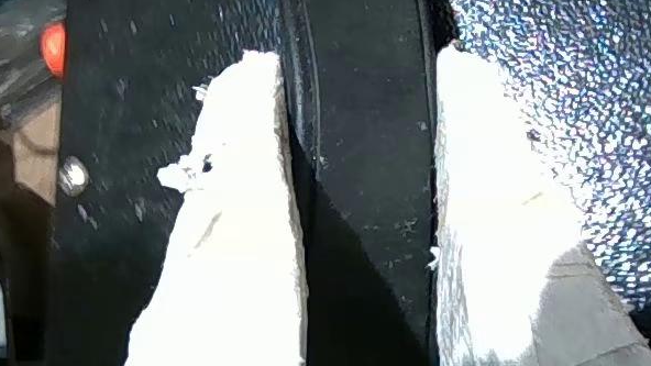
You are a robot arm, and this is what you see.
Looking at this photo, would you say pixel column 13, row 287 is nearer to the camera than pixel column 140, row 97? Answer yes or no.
No
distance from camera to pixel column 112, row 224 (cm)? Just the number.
14.7
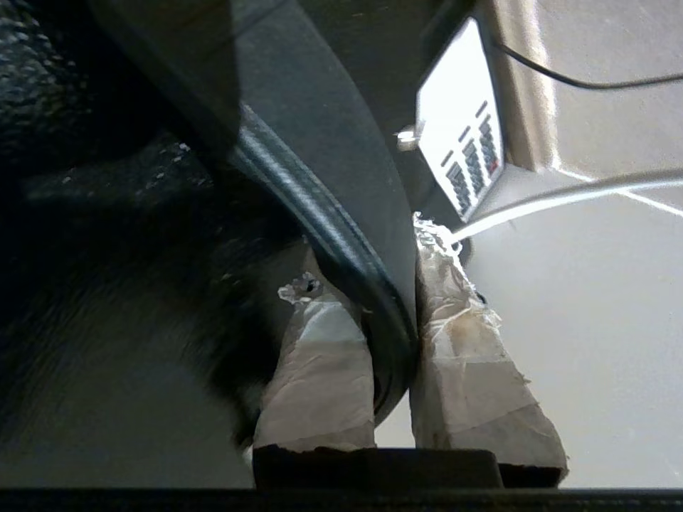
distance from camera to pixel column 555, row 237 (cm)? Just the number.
39.6
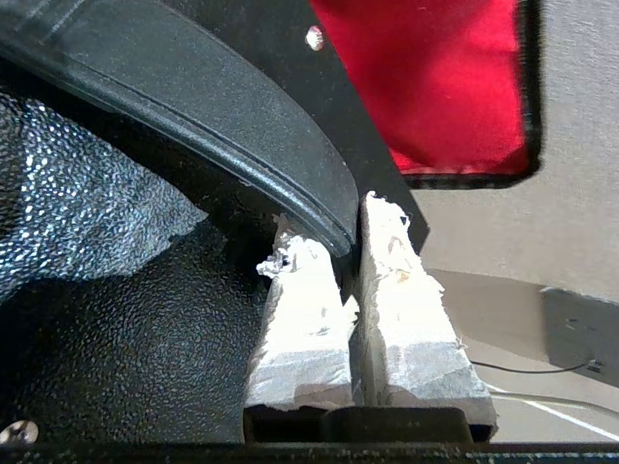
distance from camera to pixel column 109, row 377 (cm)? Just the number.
10.8
